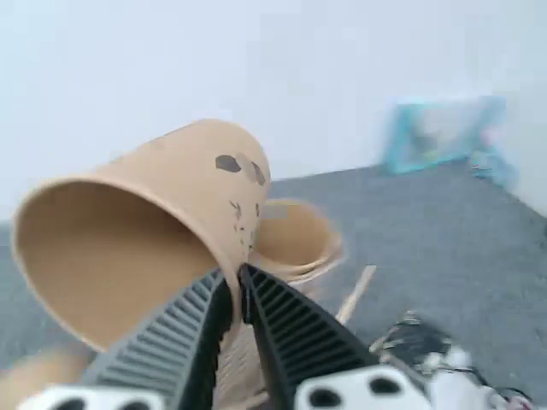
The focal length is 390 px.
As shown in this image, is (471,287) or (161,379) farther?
(471,287)

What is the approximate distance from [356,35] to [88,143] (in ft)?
1.232

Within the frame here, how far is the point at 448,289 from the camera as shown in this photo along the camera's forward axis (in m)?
0.456

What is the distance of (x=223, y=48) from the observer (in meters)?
0.469

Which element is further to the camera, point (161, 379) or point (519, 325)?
point (519, 325)

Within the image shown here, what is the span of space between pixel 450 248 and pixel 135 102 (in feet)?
1.432

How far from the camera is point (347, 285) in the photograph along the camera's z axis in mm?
425

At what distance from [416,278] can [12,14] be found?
19.47 inches

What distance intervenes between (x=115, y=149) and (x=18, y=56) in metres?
0.151

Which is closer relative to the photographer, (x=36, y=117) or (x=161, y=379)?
(x=161, y=379)

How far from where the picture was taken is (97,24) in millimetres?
395

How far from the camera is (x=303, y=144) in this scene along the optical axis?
619 millimetres

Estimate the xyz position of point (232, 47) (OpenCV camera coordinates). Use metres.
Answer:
(-0.039, -0.188, 0.473)

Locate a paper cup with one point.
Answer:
(162, 231)

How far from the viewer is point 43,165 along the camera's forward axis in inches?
18.44

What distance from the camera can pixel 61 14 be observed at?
375 mm

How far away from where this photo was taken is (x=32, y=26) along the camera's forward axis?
14.61 inches

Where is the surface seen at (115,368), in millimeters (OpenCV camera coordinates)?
(-31, 34, 81)
